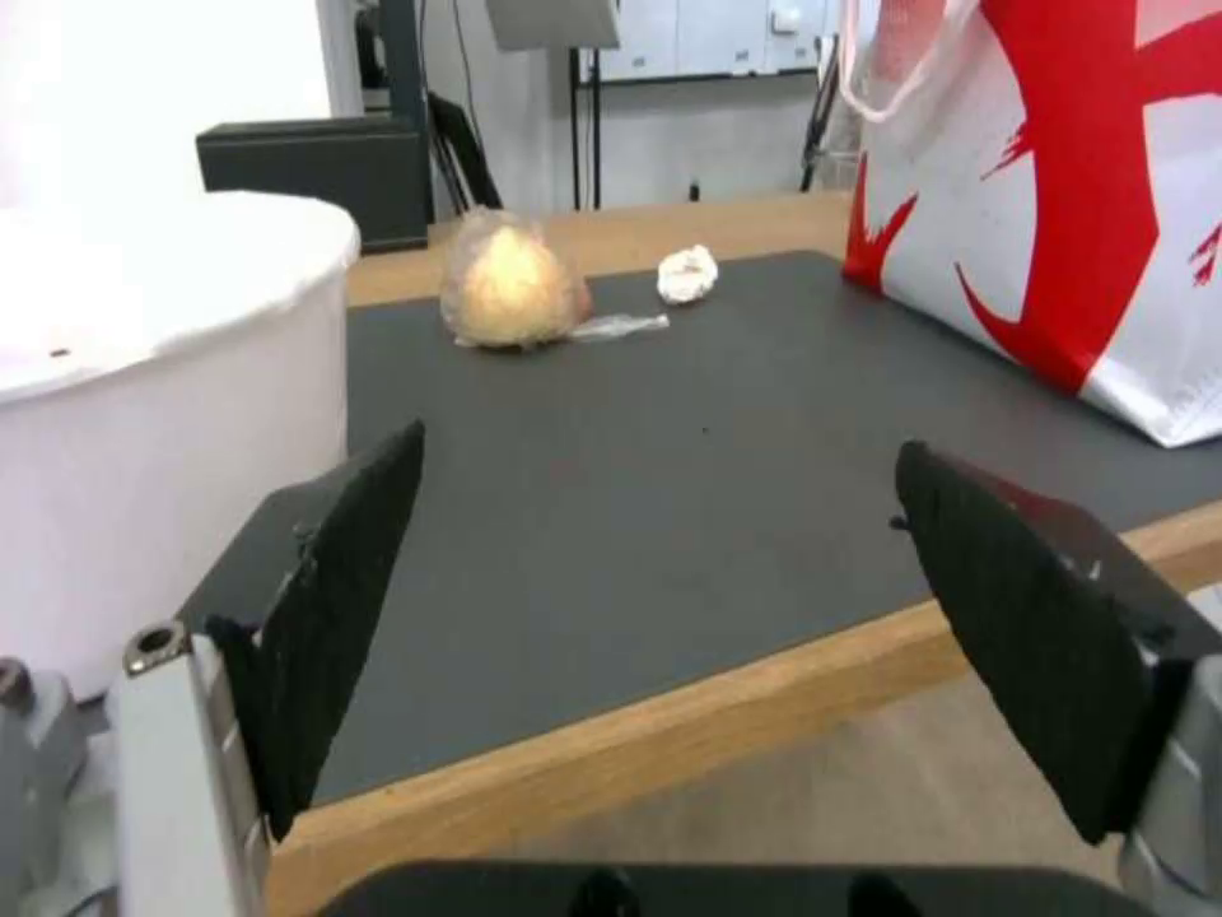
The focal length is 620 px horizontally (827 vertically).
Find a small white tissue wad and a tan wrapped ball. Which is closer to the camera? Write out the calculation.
Small white tissue wad: pixel (689, 273), depth ≈ 50.7 cm
Tan wrapped ball: pixel (509, 283), depth ≈ 41.1 cm
Compare the depths: 41.1 < 50.7
Closer to the camera: tan wrapped ball
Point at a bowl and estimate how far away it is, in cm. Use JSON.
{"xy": [166, 420], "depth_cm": 17.6}
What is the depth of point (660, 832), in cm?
108.8
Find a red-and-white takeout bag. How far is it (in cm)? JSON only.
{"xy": [1082, 190], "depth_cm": 31.9}
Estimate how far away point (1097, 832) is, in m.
0.08
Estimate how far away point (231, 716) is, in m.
0.07
